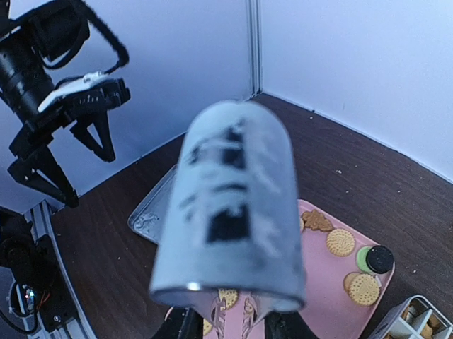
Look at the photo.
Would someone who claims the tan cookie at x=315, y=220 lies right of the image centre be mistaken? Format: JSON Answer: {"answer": "no"}
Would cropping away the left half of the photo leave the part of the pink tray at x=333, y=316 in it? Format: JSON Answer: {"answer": "yes"}
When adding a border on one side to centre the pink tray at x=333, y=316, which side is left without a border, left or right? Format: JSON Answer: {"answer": "left"}
